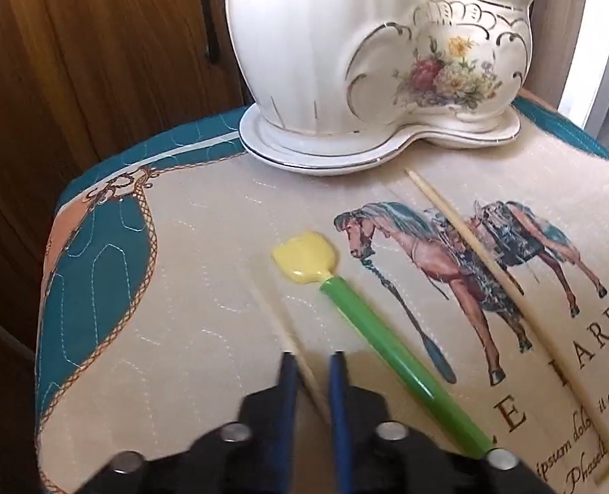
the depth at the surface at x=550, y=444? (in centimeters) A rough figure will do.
9
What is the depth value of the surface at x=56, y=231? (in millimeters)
188
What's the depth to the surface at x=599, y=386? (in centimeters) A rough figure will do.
10
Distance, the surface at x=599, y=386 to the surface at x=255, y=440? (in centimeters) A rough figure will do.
14
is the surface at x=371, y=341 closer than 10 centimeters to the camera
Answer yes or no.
No
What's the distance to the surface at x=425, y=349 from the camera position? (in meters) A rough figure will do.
0.13
